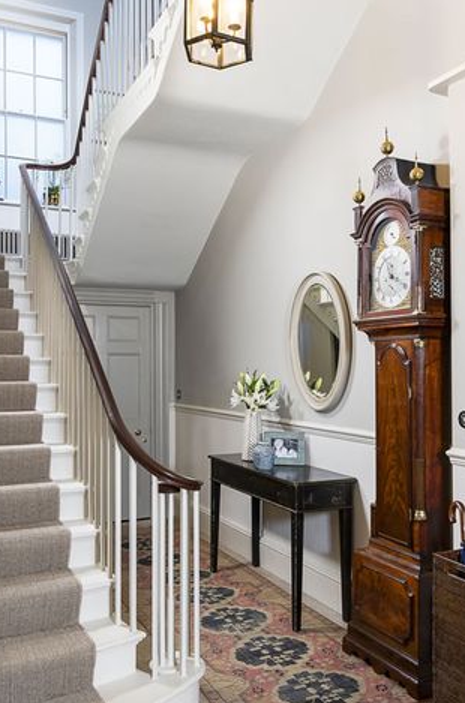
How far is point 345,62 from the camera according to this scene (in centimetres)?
388

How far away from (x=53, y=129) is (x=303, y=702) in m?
5.86

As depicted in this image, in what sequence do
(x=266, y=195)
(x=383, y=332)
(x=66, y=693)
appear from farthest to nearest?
(x=266, y=195), (x=383, y=332), (x=66, y=693)

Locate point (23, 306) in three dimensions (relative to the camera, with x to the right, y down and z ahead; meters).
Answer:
(-1.46, -0.32, 4.98)

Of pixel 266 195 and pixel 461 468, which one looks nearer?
pixel 461 468

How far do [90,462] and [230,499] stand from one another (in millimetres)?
2070

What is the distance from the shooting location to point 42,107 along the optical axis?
23.2 ft

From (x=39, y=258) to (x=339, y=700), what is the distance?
314cm

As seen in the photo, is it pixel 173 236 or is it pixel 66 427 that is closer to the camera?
pixel 66 427

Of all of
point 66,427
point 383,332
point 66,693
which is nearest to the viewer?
point 66,693

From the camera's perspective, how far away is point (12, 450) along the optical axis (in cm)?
359

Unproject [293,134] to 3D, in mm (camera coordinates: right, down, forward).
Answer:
(375, -1348, 4396)

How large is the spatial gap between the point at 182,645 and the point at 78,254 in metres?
3.31

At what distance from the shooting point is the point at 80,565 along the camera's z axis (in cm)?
332

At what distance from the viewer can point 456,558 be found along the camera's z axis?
2.74 metres

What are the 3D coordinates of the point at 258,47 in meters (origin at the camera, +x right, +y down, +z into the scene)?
(0.13, -1.56, 3.60)

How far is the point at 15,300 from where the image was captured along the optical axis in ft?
16.4

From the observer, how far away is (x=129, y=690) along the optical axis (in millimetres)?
2859

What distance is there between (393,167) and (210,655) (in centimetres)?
242

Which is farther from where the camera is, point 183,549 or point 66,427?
point 66,427

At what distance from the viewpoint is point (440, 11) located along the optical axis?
3248mm

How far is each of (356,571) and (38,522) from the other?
1508mm

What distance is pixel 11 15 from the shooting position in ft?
22.2
